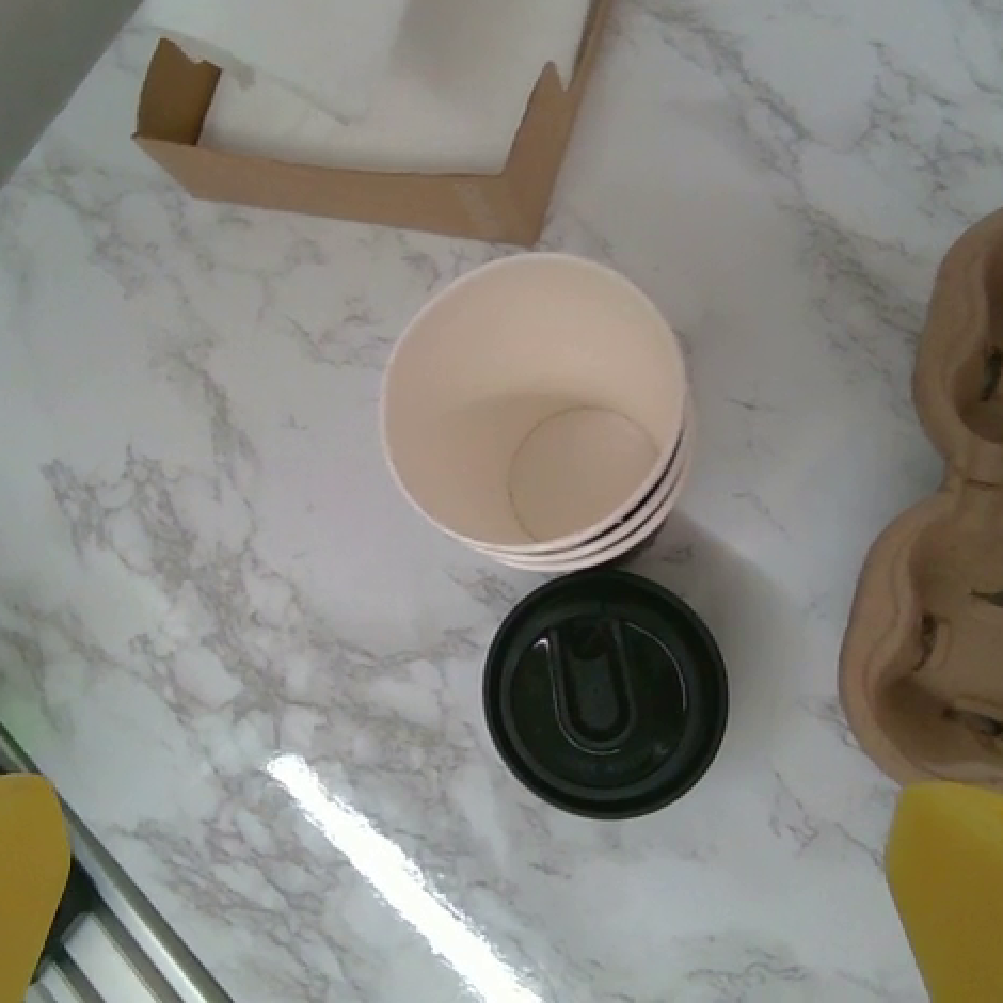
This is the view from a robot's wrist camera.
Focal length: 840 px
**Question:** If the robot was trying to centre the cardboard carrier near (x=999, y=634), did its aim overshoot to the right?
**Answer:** no

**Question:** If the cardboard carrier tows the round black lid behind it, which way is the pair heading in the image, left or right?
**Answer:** right

